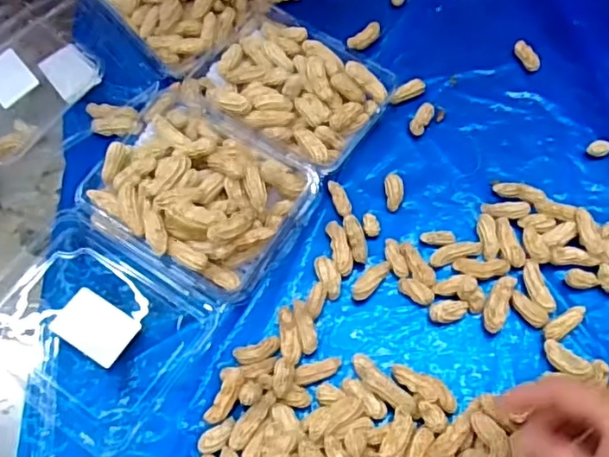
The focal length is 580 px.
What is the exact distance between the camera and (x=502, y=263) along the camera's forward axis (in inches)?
18.79

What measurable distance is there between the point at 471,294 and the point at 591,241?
11.3 centimetres

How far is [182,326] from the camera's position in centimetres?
45.8

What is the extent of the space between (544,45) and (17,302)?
546 millimetres

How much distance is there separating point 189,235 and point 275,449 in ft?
0.567

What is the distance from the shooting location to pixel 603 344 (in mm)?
450

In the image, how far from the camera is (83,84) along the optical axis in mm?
555

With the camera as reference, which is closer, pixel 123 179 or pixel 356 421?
pixel 356 421

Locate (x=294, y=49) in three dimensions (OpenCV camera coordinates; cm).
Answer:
(-0.9, -16.9, 54.3)

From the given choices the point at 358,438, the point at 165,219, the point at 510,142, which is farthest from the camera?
the point at 510,142

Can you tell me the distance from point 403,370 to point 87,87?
387mm

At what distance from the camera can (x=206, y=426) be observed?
0.436m

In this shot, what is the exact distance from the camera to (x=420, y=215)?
0.512 metres

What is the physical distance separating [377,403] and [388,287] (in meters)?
0.099

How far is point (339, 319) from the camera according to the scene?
475mm

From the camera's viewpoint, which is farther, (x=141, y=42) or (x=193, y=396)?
(x=141, y=42)

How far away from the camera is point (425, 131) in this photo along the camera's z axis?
0.552m

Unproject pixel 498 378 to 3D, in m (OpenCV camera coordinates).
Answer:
(0.151, 0.116, 0.447)

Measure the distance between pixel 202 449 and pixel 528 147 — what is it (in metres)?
0.388

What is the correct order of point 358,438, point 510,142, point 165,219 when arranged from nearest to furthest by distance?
point 358,438 → point 165,219 → point 510,142

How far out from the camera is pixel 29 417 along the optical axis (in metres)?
0.441

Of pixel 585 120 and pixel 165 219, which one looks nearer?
pixel 165 219

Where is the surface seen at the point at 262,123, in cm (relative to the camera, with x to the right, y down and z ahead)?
(-3.7, -9.4, 51.4)
